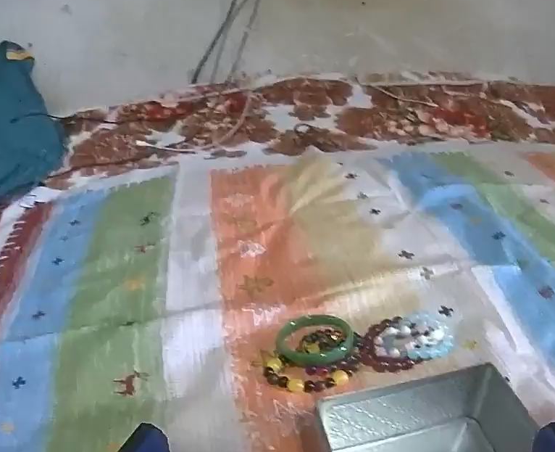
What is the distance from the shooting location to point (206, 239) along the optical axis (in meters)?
0.590

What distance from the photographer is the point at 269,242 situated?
0.582 m

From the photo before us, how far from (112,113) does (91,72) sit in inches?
5.76

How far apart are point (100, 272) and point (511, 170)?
74.7 cm

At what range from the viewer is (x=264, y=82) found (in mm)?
1106

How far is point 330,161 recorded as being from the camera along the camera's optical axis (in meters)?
0.784

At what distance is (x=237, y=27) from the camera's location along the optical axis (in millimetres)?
1051

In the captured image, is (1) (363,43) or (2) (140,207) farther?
(1) (363,43)

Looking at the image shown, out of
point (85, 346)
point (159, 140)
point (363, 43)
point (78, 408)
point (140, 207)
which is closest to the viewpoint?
point (78, 408)

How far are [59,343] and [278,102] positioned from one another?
0.788 metres

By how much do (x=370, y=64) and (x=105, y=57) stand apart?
69.2 cm

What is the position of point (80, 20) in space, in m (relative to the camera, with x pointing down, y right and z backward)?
(-0.542, -0.520, -0.985)

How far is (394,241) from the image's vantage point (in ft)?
1.848

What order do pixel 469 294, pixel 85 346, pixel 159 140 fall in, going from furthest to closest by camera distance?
pixel 159 140 > pixel 469 294 > pixel 85 346

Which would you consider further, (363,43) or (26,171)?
(363,43)

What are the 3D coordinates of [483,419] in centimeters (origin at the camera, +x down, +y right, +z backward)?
(15.0, 16.1, -29.8)

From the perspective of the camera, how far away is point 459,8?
3.451ft

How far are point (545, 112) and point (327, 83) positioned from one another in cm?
59.9

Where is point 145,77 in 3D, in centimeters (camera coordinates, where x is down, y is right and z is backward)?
(-39.0, -35.0, -108.5)

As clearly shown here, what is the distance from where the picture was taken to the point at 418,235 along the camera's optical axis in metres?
0.576

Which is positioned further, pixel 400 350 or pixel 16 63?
pixel 16 63

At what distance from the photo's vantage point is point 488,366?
0.293 metres

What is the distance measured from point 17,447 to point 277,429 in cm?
24.1
